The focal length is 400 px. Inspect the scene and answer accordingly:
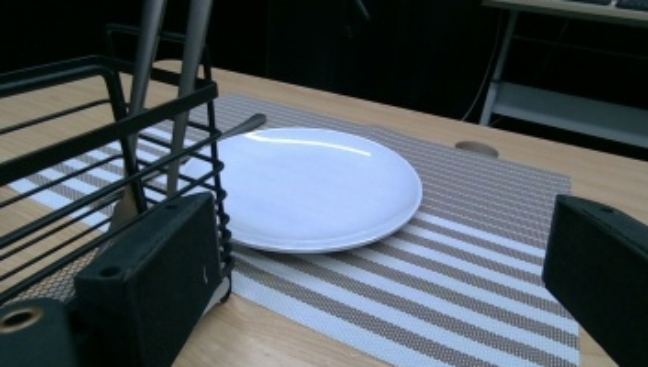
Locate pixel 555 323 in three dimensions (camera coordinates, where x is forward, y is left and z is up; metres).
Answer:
(0.234, -0.141, -0.086)

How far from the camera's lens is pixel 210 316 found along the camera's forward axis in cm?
23.3

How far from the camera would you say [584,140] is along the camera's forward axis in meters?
1.84

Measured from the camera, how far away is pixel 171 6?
1.43 metres

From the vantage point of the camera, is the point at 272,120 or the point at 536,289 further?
the point at 272,120

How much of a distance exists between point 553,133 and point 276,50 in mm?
1384

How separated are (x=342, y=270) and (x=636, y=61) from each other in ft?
6.08

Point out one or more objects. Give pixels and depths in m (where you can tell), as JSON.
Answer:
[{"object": "plate", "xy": [312, 186], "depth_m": 0.355}, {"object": "basket", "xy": [70, 140]}]

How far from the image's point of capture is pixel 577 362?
0.21 m

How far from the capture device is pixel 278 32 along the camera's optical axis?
60.10 inches

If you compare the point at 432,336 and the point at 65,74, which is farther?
the point at 432,336

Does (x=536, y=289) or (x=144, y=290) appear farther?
(x=536, y=289)

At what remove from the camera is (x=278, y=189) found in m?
0.35

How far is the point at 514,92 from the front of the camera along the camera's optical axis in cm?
166.2

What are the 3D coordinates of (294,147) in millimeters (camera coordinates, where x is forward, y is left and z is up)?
(412, 29, 37)

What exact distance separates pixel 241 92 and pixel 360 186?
11.81 inches

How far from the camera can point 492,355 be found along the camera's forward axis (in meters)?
0.21

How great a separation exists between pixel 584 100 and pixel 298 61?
117.8 centimetres
